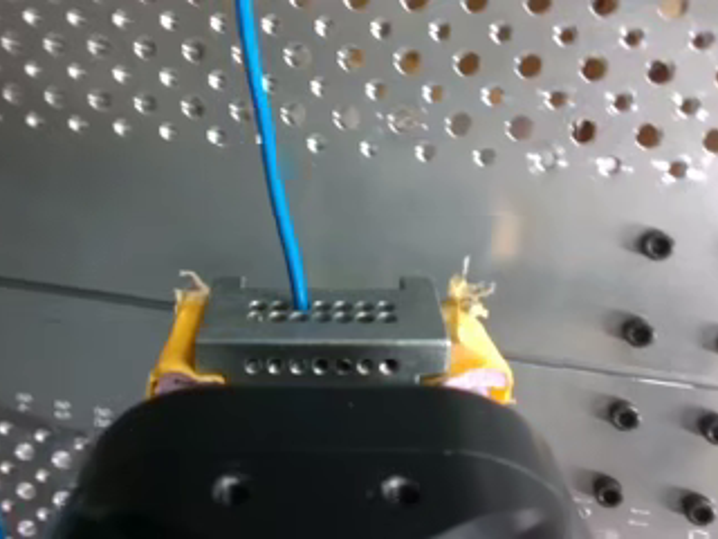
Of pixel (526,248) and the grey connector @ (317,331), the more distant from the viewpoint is pixel (526,248).
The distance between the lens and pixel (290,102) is 24.6 cm.
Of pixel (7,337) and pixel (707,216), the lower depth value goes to pixel (707,216).
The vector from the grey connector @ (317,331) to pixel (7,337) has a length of 23.7 cm.
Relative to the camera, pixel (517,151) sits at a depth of 23.3 cm.
